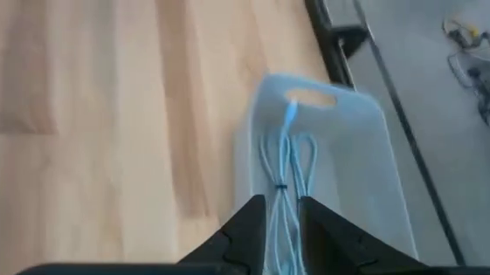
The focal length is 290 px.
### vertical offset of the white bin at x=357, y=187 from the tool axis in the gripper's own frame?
8.3 cm down

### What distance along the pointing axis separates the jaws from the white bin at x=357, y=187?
approximately 18.2 cm

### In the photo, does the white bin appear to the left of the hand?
no

